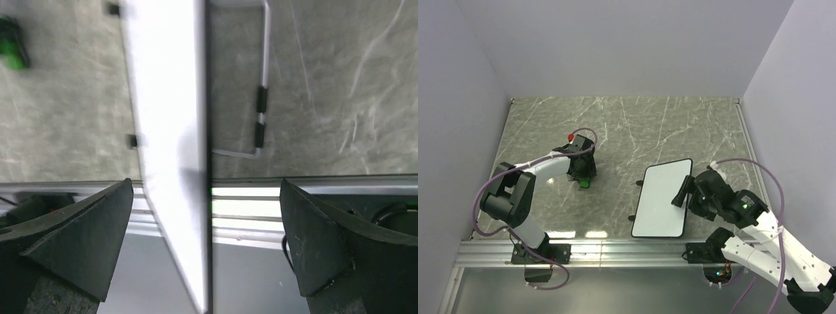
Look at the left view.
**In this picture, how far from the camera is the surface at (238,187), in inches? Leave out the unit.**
12.3

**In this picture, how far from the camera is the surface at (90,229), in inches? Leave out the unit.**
3.9

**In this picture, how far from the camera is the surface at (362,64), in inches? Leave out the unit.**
8.4

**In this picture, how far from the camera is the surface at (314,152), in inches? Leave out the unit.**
10.2

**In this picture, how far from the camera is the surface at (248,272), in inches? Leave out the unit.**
14.2

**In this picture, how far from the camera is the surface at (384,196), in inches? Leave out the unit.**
9.3

